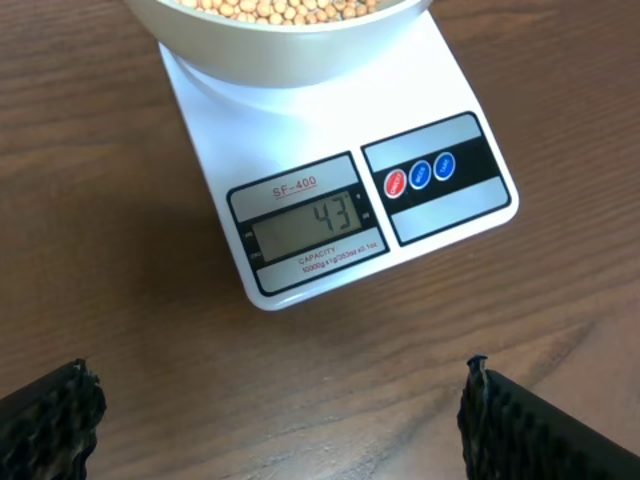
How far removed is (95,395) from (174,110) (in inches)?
7.22

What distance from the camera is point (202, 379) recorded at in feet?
0.675

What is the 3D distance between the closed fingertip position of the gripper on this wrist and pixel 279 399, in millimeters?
122

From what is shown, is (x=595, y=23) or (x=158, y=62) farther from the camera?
(x=595, y=23)

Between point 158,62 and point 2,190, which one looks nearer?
point 2,190

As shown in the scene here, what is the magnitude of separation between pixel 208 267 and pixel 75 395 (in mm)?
137

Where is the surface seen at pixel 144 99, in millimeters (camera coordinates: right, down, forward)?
(-100, -80, 238)

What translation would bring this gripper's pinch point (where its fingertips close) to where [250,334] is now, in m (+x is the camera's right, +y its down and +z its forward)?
(-0.026, 0.013, 0.120)

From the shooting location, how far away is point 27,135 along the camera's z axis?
22.4 centimetres

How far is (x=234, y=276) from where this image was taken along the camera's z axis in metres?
0.220

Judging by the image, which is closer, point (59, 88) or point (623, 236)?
point (59, 88)

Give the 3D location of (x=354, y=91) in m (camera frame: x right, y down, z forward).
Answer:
(0.017, -0.078, 0.229)

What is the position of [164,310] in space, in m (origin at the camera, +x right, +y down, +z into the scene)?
(-0.078, 0.035, 0.211)

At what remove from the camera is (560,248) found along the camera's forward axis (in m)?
0.249

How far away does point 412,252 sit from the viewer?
22.3 cm

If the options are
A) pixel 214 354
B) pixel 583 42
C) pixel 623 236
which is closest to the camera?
pixel 214 354

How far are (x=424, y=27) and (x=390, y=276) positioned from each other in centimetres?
14.1

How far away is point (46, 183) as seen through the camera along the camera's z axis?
21.9 centimetres

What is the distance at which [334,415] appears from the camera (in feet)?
0.690

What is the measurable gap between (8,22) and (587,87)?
35.4 centimetres

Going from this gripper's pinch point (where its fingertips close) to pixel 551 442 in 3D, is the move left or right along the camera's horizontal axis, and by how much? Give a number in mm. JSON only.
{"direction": "right", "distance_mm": 45}

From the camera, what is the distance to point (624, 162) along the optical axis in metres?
0.270

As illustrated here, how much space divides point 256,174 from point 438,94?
4.25 inches

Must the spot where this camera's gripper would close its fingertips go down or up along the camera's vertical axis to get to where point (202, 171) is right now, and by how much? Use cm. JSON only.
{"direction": "up", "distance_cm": 6.8}

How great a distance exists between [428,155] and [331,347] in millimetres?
111

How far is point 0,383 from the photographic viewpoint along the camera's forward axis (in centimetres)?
19.2

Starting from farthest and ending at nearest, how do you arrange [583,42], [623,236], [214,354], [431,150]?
1. [583,42]
2. [623,236]
3. [431,150]
4. [214,354]
